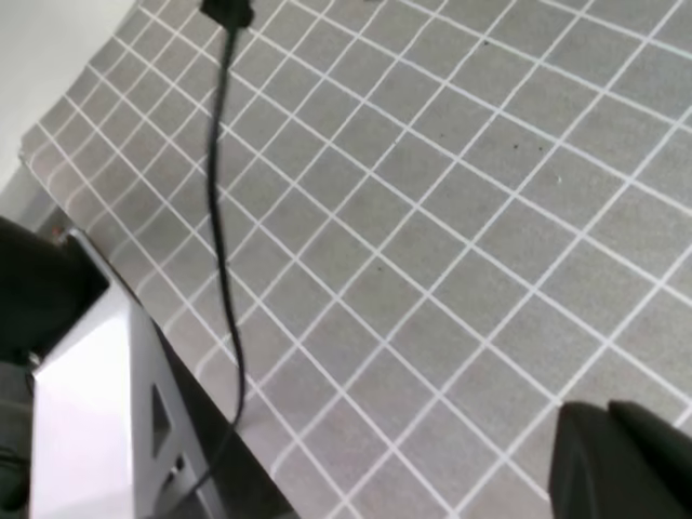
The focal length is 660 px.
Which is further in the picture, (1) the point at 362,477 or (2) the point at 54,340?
(2) the point at 54,340

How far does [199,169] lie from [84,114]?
0.553ft

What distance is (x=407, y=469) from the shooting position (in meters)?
0.345

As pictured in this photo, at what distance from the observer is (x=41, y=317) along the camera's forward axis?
470mm

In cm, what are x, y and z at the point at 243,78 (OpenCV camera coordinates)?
(-7.0, -15.5, 51.1)

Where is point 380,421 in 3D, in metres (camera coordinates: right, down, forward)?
(0.025, 0.078, 0.361)

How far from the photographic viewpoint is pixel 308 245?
424 mm

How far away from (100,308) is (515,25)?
1.133 ft

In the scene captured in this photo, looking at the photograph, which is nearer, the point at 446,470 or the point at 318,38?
the point at 446,470

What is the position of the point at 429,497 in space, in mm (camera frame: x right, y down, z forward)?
(49, 111, 335)

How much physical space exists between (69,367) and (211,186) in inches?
6.55

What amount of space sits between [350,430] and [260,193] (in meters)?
0.183

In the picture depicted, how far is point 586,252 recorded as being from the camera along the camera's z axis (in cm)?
34.5

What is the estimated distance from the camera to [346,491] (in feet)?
1.166

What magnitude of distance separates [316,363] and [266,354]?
0.036 m

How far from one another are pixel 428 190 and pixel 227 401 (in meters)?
0.180

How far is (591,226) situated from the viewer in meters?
0.349

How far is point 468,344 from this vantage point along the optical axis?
355mm

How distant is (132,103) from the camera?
1.867 feet

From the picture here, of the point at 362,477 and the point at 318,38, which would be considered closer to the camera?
the point at 362,477

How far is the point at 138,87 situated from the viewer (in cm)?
57.3
